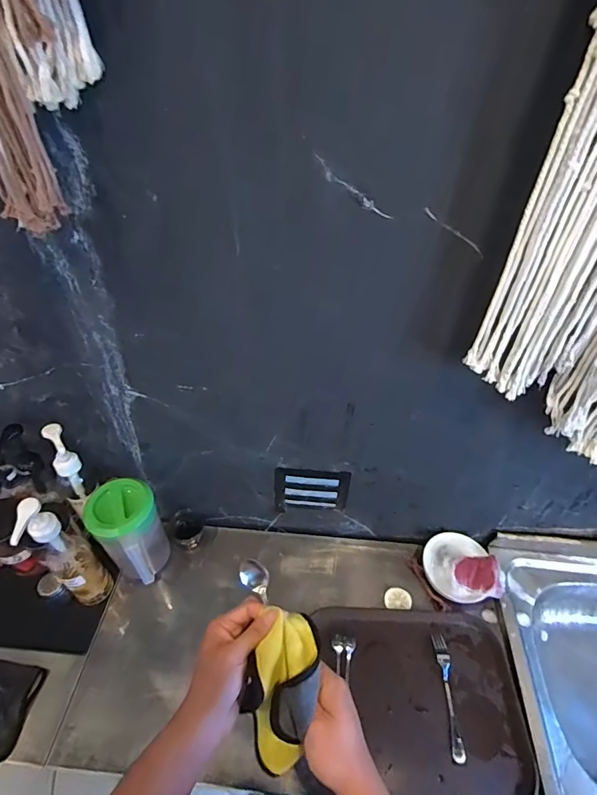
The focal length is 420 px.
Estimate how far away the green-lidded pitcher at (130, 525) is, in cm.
86.5
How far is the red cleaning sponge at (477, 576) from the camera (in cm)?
87.0
